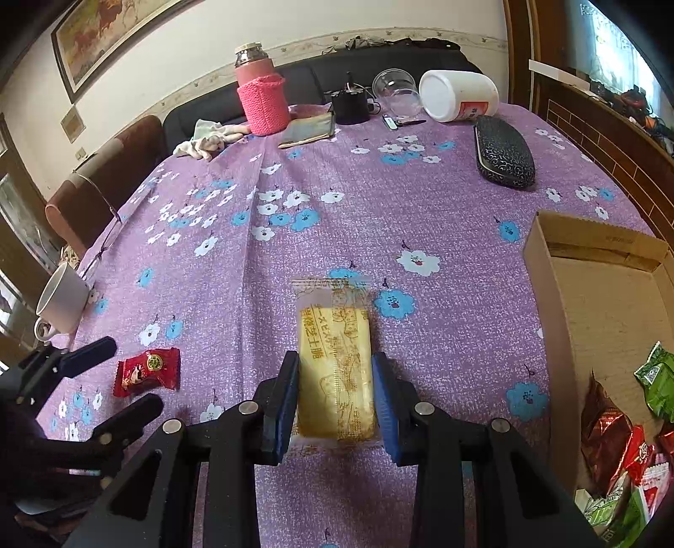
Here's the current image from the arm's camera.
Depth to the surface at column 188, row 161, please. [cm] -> 43.8
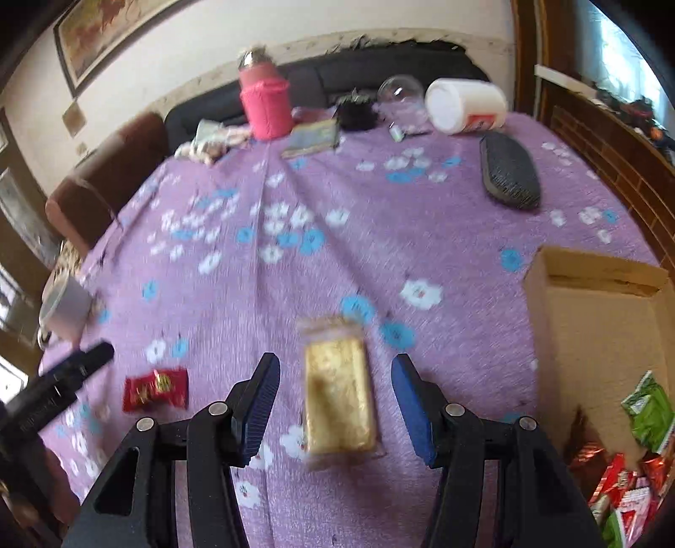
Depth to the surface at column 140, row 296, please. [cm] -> 23.1
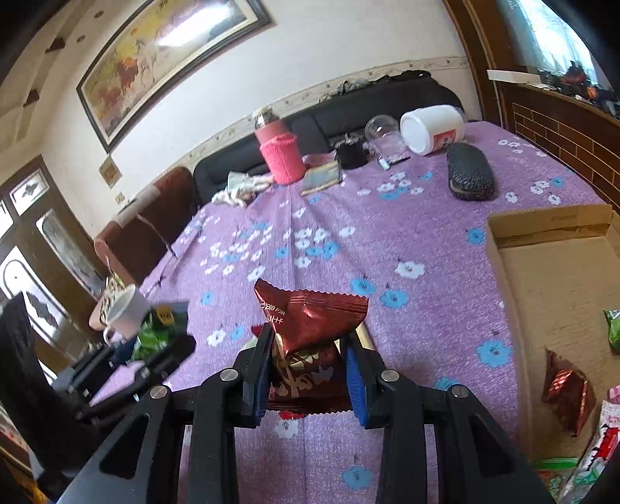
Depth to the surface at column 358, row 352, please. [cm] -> 9.0
